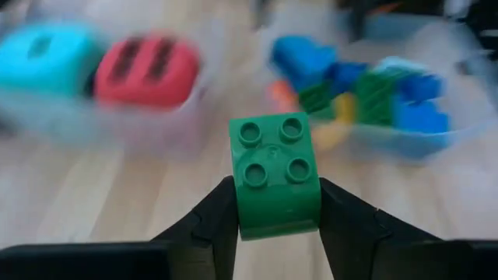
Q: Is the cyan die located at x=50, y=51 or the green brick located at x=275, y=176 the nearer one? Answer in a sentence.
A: Between the green brick located at x=275, y=176 and the cyan die located at x=50, y=51, the nearer to the camera turns out to be the green brick.
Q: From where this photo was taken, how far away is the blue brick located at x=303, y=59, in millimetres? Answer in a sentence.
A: The blue brick located at x=303, y=59 sits 249mm from the camera.
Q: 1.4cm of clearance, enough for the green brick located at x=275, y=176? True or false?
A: False
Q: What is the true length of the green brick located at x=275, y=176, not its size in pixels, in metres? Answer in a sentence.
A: The object referred to as the green brick located at x=275, y=176 is roughly 0.046m long.
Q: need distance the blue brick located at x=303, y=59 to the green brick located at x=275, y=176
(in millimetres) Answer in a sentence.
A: The green brick located at x=275, y=176 lies at a distance from the blue brick located at x=303, y=59 of about 188mm.
